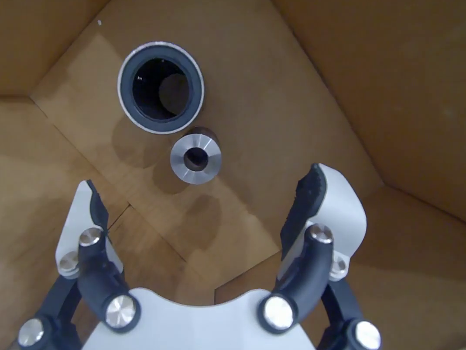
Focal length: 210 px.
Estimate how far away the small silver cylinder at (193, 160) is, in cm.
15.2
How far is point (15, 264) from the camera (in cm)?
10.5
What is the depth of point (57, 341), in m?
0.062
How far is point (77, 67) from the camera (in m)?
0.179
